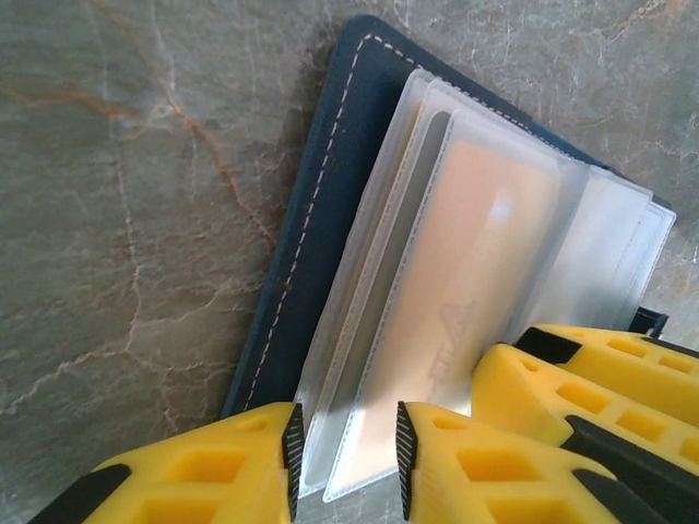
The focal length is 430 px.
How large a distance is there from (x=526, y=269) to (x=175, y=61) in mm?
100

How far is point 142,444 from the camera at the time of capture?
0.086 m

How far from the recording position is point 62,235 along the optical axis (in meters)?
0.066

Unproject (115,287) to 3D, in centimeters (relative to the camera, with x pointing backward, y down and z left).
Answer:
(-7.3, 0.4, 3.9)

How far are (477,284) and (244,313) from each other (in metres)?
0.059

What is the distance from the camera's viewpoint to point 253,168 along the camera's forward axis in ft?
0.258

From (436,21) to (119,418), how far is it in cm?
10.1

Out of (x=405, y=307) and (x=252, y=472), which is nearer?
(x=252, y=472)

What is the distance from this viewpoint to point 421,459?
0.240 feet

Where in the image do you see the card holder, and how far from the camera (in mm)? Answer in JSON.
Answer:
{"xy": [297, 207], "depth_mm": 80}

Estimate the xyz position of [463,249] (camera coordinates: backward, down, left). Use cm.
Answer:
(-10.1, -0.3, -2.8)

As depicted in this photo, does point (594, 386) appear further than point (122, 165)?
Yes

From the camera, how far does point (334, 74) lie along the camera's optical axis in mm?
75

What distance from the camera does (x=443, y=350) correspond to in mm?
111

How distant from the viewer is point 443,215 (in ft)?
0.307

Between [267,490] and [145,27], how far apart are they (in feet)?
0.230

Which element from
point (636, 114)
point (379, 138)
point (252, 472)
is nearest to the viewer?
point (252, 472)

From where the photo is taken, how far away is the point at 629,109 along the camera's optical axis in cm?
13.7
